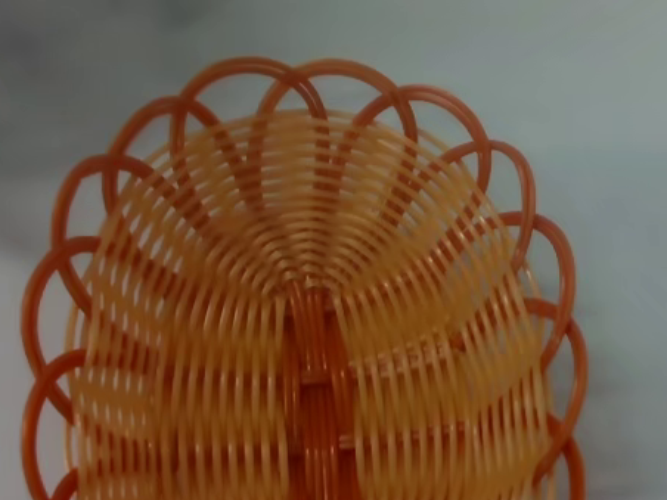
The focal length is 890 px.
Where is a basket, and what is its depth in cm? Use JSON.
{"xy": [316, 438], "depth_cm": 23.1}
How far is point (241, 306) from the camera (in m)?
0.247
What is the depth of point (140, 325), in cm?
22.8
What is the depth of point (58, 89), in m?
0.301
